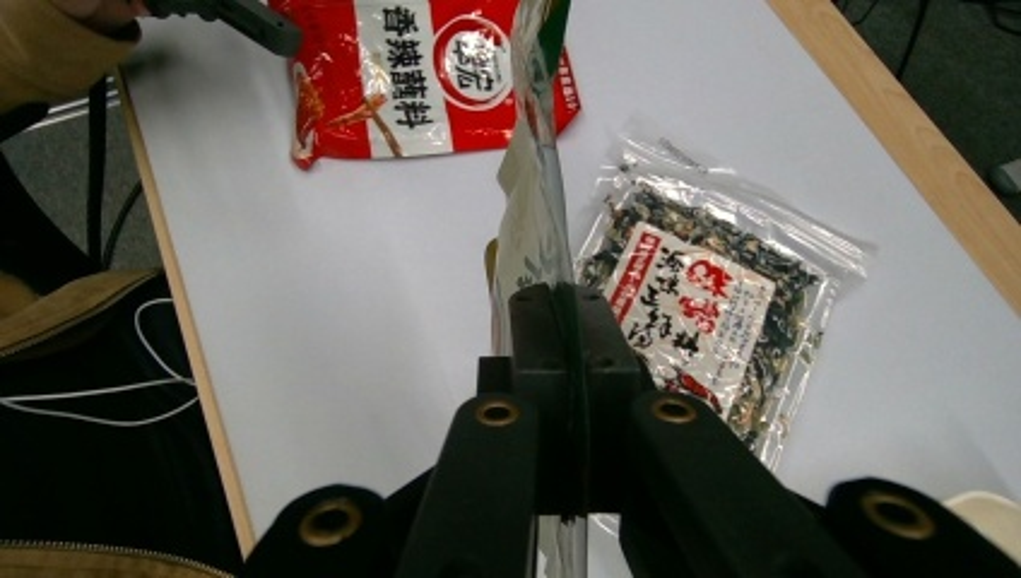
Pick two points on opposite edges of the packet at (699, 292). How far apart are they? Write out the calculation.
Real span ≈ 16.0 cm
Opposite edges: (591, 235), (815, 353)
Span in the image = √((815 - 591)² + (353 - 235)²) = 253 px
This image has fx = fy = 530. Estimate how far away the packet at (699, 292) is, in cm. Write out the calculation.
Depth = focal length · real span / span in the image = 530 · 16.0 / 253 = 33.5 cm
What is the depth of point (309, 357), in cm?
33.0
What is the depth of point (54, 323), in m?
0.347
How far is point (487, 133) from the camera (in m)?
0.387
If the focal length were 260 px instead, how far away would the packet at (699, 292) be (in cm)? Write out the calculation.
Depth = focal length · real span / span in the image = 260 · 16.0 / 253 = 16.4 cm
